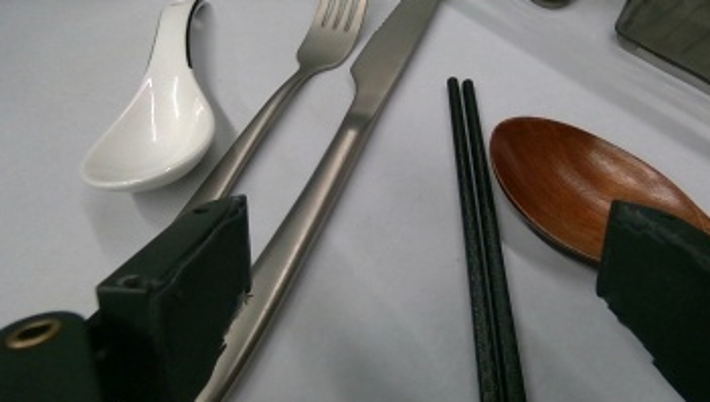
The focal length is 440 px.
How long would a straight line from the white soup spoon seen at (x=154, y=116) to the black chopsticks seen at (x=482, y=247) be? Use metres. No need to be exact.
0.12m.
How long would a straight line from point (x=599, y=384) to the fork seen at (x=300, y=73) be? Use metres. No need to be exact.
0.15m.
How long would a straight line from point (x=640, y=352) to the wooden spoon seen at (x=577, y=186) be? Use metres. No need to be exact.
0.05m.
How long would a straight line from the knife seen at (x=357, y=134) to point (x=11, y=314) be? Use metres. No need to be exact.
0.12m.
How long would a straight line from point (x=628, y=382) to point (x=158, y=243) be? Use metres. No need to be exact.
0.11m.
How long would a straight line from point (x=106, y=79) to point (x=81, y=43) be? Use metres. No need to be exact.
0.04m.
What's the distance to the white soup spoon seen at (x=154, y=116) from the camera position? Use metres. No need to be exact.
0.16m.
